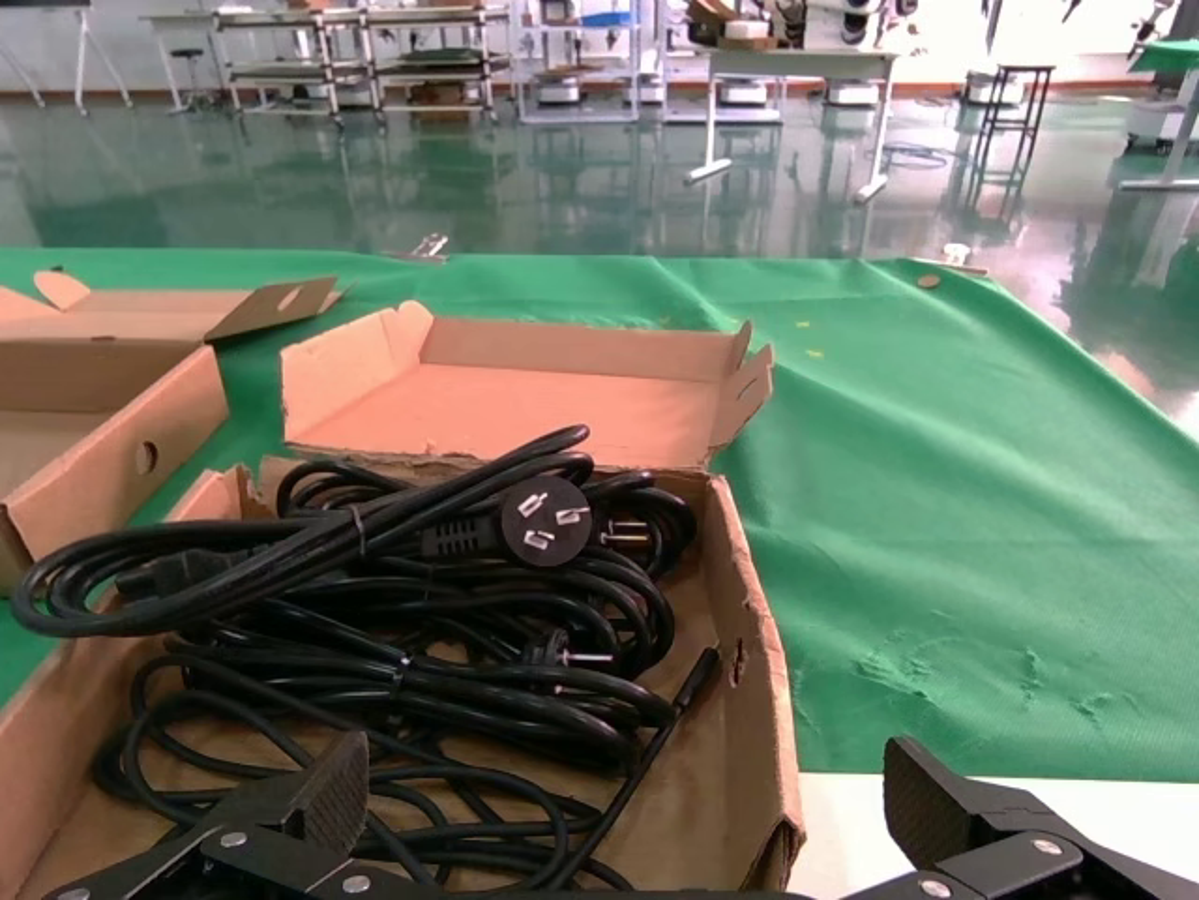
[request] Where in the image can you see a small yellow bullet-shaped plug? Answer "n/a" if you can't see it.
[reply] n/a
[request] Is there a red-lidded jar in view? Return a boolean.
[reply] False
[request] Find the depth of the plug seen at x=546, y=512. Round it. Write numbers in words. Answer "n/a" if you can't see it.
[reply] Twelve inches
